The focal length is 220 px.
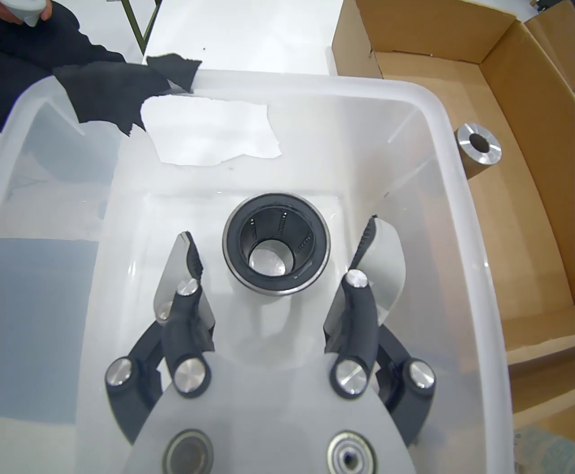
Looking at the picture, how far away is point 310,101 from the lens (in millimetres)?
101

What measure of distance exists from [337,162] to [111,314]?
0.193 m

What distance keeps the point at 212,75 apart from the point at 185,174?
84mm

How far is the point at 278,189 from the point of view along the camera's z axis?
184mm

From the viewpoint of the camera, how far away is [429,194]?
0.310 ft

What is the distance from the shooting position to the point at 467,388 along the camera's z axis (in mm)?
69

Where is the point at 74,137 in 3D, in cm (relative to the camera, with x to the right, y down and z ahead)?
(-11.2, -5.0, 11.1)

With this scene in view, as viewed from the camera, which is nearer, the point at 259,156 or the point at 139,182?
the point at 259,156

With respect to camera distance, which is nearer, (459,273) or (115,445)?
(459,273)

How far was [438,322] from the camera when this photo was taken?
8.6cm

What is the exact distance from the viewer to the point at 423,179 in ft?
0.321

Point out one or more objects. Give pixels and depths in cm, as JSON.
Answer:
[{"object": "metal bushing", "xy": [478, 150], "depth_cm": 15.4}, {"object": "torn black scrap", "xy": [112, 89], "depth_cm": 9.4}]

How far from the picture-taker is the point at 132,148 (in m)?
0.130

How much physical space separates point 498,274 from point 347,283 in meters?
0.185

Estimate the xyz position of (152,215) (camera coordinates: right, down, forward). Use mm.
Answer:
(-105, -10, 175)

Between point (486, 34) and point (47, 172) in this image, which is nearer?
point (47, 172)

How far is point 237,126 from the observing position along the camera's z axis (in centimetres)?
11.6
